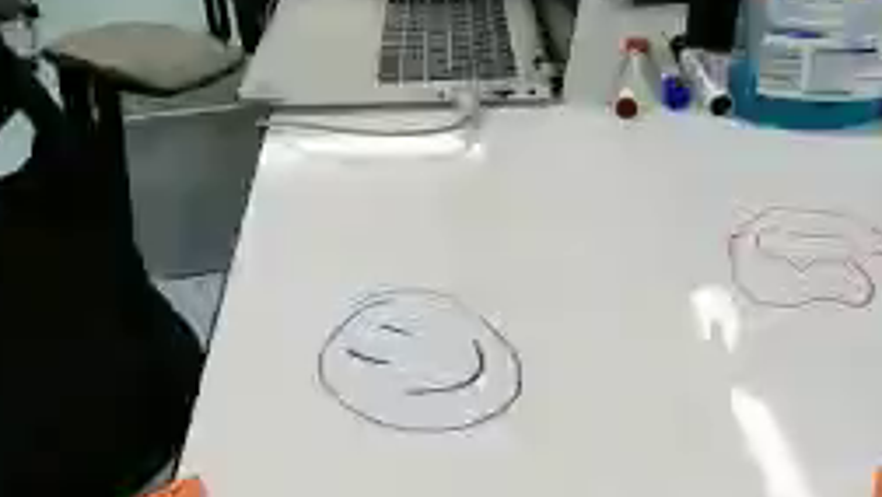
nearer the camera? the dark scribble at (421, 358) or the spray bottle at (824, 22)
the dark scribble
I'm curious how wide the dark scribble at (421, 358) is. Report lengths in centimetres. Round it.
approx. 9 cm
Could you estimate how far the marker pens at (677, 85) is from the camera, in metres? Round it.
approx. 0.60 m
